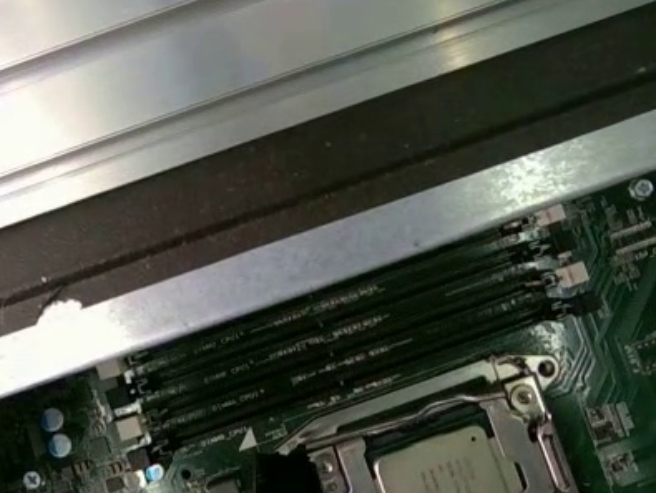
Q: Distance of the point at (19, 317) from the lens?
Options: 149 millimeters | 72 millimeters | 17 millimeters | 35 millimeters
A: 72 millimeters
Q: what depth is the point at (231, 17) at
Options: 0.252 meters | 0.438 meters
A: 0.252 meters
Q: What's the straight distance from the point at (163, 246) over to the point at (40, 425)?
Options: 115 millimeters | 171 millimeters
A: 171 millimeters
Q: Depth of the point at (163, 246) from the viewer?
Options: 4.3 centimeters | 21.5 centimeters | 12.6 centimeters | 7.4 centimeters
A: 7.4 centimeters
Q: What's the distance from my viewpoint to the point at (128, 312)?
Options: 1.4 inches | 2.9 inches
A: 2.9 inches
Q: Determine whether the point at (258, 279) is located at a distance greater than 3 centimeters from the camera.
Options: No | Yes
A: Yes
